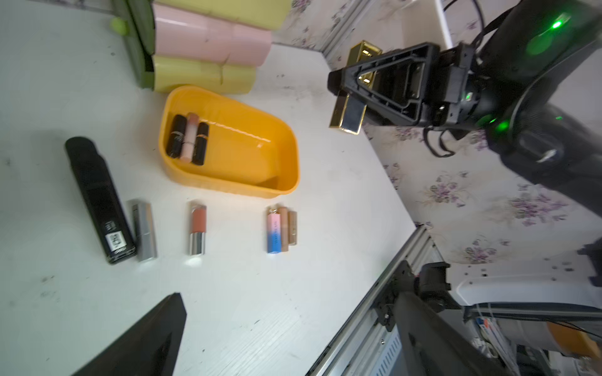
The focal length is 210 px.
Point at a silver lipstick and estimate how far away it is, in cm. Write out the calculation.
Pixel: (145, 231)
Opposite edges: (141, 201), (147, 259)
Size in the image = √((147 − 141)² + (259 − 201)²) = 58 px
True size ≈ 7.6 cm
Depth = focal length × true size / size in the image = 210 × 7.6 / 58 = 27.5 cm
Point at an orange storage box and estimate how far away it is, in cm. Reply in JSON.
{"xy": [244, 155], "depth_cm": 44.1}
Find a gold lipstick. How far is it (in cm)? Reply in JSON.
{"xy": [348, 113], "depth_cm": 19.9}
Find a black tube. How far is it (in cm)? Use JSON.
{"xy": [98, 202], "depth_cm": 25.2}
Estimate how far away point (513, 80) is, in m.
0.206
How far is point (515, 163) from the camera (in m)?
0.230
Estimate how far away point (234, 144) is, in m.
0.436
